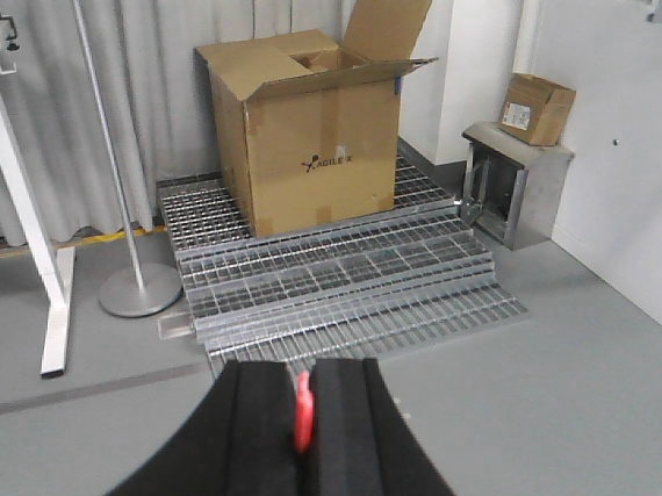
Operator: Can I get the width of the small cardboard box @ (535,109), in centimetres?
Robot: 21
